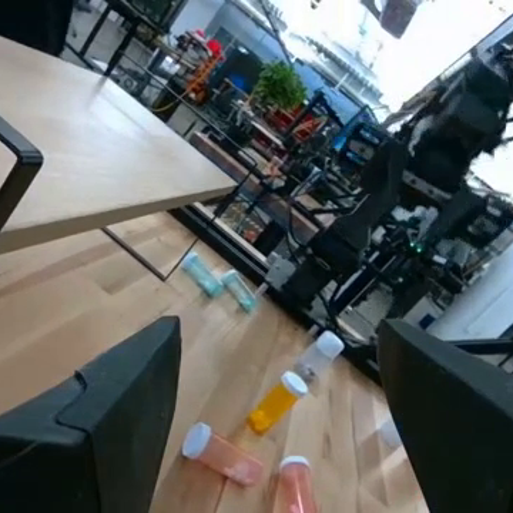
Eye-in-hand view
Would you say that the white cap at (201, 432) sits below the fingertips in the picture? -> yes
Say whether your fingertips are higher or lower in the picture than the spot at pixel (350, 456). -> higher
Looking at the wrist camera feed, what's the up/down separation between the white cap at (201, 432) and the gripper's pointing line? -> 7.2 inches down
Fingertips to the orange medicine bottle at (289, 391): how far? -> 12.6 inches
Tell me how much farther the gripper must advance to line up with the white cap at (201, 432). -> 7.2 inches
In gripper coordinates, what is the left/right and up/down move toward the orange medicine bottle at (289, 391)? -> 1.1 inches right; 7.7 inches down
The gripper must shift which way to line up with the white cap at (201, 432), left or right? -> left
